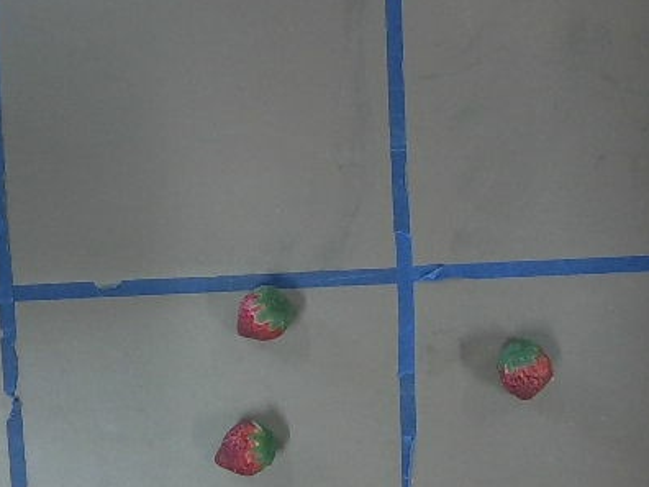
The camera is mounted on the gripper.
The depth of point (518, 156) is forty-seven centimetres.
The z-distance from the camera to point (631, 291) is forty-seven centimetres.
In camera coordinates, point (489, 297) has a depth of forty-seven centimetres.
Point (341, 66) is at a depth of forty-six centimetres.
Point (108, 191) appears at a camera distance of forty-six centimetres.
